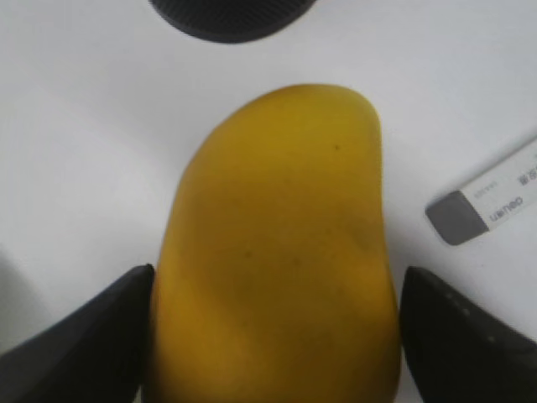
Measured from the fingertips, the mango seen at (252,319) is 3.8 centimetres away.
